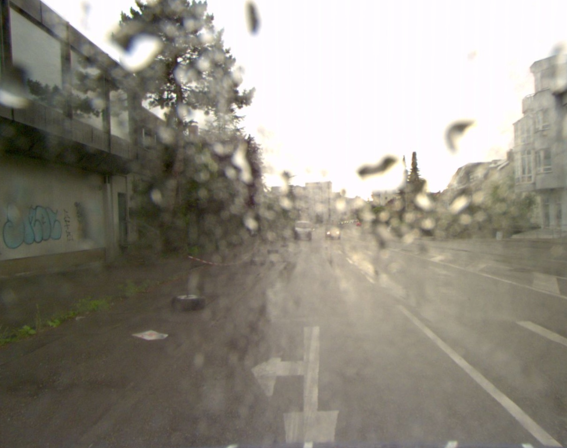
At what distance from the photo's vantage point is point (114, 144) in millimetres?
15864

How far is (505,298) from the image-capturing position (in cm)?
860

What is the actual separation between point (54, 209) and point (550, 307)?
1417cm

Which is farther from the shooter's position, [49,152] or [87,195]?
[87,195]

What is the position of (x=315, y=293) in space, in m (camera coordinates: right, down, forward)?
(0.82, 1.71, 10.33)

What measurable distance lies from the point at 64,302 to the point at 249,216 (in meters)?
25.8

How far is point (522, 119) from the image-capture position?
3129cm

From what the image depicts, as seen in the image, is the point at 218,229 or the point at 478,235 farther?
the point at 478,235

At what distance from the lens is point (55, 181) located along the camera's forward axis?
14376mm

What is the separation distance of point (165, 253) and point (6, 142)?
9613 mm

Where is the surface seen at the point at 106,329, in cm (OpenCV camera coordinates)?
(-284, 172, 710)

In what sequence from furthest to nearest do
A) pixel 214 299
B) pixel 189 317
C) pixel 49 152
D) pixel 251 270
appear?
pixel 251 270 > pixel 49 152 > pixel 214 299 > pixel 189 317

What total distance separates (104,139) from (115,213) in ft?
13.1

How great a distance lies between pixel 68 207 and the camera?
1503 cm

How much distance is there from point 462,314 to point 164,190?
17.3 meters

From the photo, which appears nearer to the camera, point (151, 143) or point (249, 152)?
point (151, 143)

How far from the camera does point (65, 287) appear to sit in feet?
36.4

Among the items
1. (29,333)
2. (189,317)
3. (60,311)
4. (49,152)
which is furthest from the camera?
(49,152)

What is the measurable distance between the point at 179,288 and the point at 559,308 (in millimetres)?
8962

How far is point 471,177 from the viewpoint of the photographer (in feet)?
218

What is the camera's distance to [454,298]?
893 centimetres

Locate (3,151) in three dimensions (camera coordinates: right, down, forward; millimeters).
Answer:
(-7452, -1939, 11968)

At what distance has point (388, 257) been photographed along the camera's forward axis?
64.4ft
